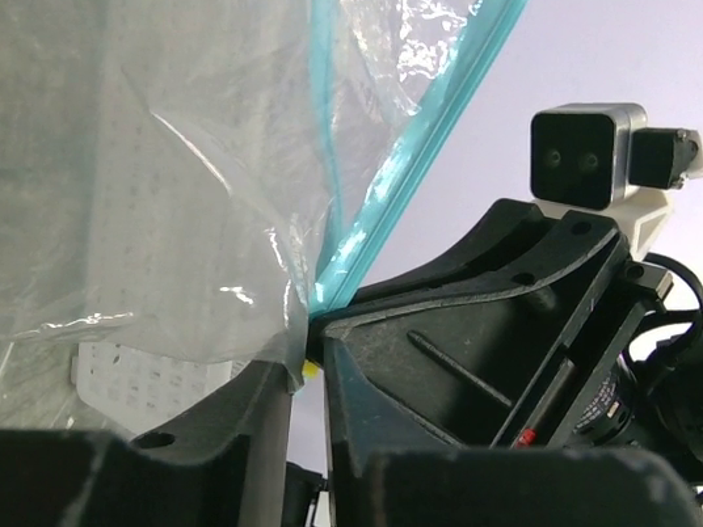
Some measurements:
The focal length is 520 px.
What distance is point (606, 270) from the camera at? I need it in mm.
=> Roughly 187 millimetres.
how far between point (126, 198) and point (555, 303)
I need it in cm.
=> Looks like 20.9 centimetres.
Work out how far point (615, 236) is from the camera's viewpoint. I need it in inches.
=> Estimated at 7.4 inches.
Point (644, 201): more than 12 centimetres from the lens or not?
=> Yes.
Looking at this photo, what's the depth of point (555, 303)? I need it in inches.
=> Estimated at 7.3 inches.
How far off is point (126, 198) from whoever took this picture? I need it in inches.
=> About 10.3 inches.
